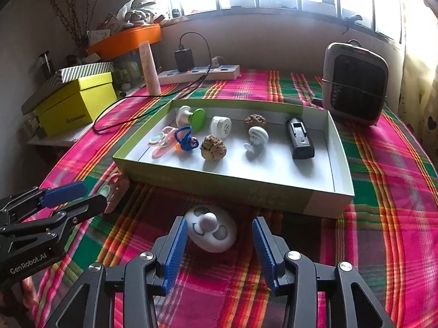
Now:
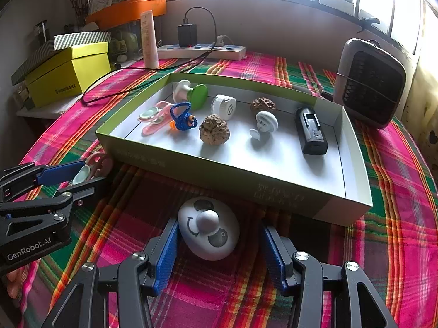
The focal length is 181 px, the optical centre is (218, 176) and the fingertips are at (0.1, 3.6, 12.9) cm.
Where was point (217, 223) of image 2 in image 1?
[217, 223]
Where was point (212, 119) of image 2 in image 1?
[209, 139]
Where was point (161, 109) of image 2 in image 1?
[167, 134]
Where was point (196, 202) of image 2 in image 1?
[196, 209]
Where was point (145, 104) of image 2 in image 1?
[153, 130]
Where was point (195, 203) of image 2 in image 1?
[195, 210]
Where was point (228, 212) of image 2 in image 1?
[226, 216]
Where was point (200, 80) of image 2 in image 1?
[199, 104]
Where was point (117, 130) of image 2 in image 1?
[130, 154]
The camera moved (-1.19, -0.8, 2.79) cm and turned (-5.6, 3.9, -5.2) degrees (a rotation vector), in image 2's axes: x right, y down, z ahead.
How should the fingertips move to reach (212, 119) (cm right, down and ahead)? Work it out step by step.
In image 1: (209, 139)
Lens distortion: small
With the camera's turn undone = (209, 139) rotated by (5.6, -3.9, 5.2) degrees = (201, 119)
Shift in x = 201 - 212 = -11 px
Pixels from centre = 201 - 218 = -17 px
Depth = (focal length * move right - pixels from centre * move ahead) / shift = (181 * (-1.19) - (-17) * 2.79) / (-11) = (-215.39 - (-47.43)) / (-11) = -167.96 / (-11) = 15.3 cm
Right of the camera ≈ -0.5 cm
Down from the camera ≈ -5.0 cm
Offset = (right, down, depth) - fingertips = (-0.5, -5.0, 15.3) - (0.1, 3.6, 12.9) = (-0.6, -8.6, 2.4) cm
Would closing now pinch that exact spot? no
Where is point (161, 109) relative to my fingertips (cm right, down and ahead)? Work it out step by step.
In image 1: (167, 134)
Lens distortion: small
With the camera's turn undone = (167, 134) rotated by (5.6, -3.9, 5.2) degrees = (157, 108)
Shift in x = 157 - 161 = -4 px, too small to triangulate
Depth by eye ≈ 18.2 cm
Right of the camera ≈ -6.2 cm
Down from the camera ≈ -7.3 cm
Offset = (right, down, depth) - fingertips = (-6.2, -7.3, 18.2) - (0.1, 3.6, 12.9) = (-6.3, -10.9, 5.3) cm
Would closing now pinch that exact spot? no
